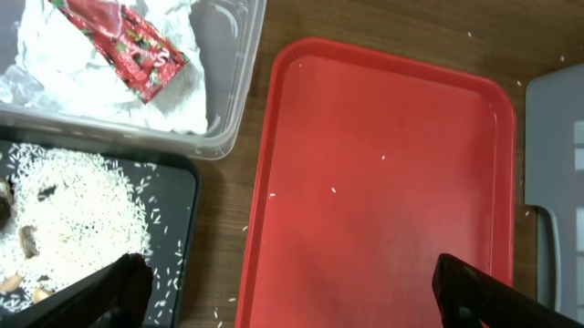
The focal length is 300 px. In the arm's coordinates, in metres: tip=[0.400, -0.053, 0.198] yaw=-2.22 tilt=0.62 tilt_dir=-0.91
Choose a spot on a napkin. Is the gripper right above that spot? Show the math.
Napkin: pixel (92, 67)
Where the gripper would land: (254, 227)
Error right in the picture ≈ -0.151 m
Error up in the picture ≈ 0.144 m
Picture right, in the arm's axes = (cos(yaw), sin(yaw)) = (cos(-2.22), sin(-2.22)) = (-0.605, -0.797)
Picture up, in the arm's axes = (-sin(yaw), cos(yaw)) = (0.797, -0.605)
Move = error right × picture right + error up × picture up = -0.151 × (-0.605, -0.797) + 0.144 × (0.797, -0.605) = (0.206, 0.033) m
Target = tip + move = (0.400, -0.053) + (0.206, 0.033) = (0.606, -0.020) m
Length of the move = √(0.206² + 0.033²) = 0.209 m
Lined up (within 0.02 m)? 0.209 ≥ 0.02, so no
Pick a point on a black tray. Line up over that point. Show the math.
Black tray: pixel (178, 200)
Where the gripper would land: (254, 227)
Error right in the picture ≈ -0.073 m
Error up in the picture ≈ 0.025 m
Picture right, in the arm's axes = (cos(yaw), sin(yaw)) = (cos(-2.22), sin(-2.22)) = (-0.605, -0.797)
Picture up, in the arm's axes = (-sin(yaw), cos(yaw)) = (0.797, -0.605)
Move = error right × picture right + error up × picture up = -0.073 × (-0.605, -0.797) + 0.025 × (0.797, -0.605) = (0.064, 0.043) m
Target = tip + move = (0.400, -0.053) + (0.064, 0.043) = (0.464, -0.010) m
Length of the move = √(0.064² + 0.043²) = 0.077 m
Already lined up (within 0.02 m)? 0.077 ≥ 0.02, so no
